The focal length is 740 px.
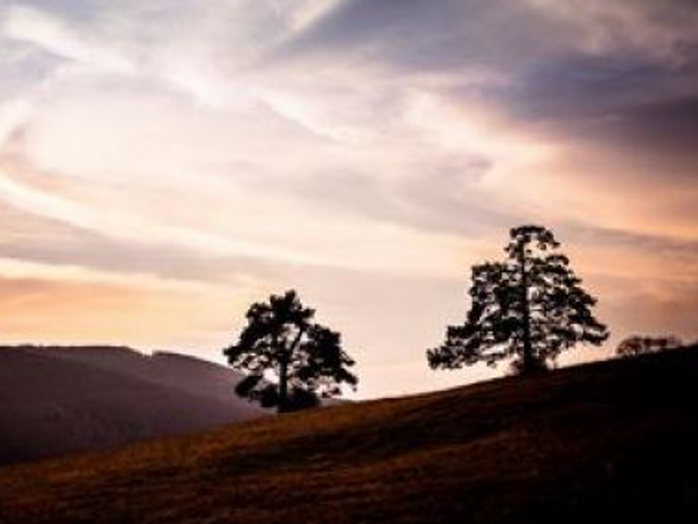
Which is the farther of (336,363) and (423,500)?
(336,363)

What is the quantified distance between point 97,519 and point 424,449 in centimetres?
1358

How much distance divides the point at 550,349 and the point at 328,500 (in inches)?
1328

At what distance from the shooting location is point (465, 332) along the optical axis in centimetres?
5586

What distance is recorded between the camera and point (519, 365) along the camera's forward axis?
5556 cm

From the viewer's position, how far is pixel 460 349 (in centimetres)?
5613

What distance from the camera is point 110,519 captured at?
25905 mm

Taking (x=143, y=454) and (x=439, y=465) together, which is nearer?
(x=439, y=465)

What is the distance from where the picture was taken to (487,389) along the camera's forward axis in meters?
44.4

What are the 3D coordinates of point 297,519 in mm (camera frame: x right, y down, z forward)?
(-1622, 7763, 22808)

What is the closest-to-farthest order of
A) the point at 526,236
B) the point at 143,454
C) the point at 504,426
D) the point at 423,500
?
1. the point at 423,500
2. the point at 504,426
3. the point at 143,454
4. the point at 526,236

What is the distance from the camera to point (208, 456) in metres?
37.0

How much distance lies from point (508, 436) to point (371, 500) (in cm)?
877

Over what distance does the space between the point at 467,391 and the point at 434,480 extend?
2108 cm

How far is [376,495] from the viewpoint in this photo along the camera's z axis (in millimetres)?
24412

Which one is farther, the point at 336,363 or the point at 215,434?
the point at 336,363

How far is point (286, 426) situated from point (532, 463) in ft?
71.7

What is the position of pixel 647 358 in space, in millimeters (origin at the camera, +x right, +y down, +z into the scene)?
(15302, 5010, 43231)

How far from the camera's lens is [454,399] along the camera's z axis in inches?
1688

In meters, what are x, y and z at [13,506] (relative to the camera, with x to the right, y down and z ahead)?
(-14.35, 10.65, 30.29)

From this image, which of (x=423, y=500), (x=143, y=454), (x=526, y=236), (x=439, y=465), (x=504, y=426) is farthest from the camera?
(x=526, y=236)

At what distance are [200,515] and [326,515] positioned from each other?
495cm

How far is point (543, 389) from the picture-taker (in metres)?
40.1
